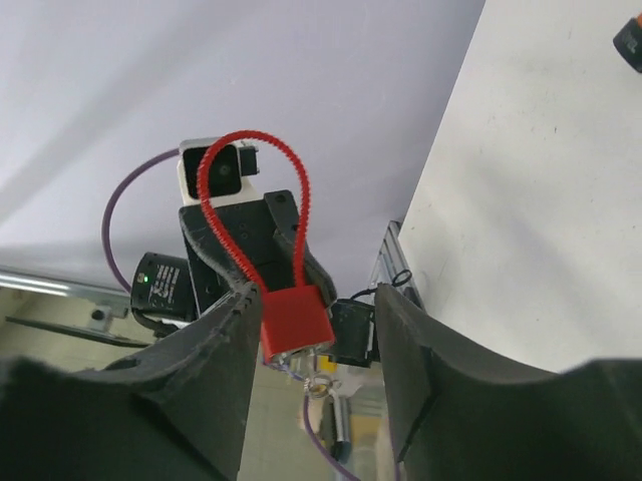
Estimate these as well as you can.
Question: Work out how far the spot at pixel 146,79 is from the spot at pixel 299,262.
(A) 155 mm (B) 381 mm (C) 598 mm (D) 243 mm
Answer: C

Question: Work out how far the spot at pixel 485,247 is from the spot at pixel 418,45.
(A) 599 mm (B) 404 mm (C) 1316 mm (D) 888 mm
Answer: B

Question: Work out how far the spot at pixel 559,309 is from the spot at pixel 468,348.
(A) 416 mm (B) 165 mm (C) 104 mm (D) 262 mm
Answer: D

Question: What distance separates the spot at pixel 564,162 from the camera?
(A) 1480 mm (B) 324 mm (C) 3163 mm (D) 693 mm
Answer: B

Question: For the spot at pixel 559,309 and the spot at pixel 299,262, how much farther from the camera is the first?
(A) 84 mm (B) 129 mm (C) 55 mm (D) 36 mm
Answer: A

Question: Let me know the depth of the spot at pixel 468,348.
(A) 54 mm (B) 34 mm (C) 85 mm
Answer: C

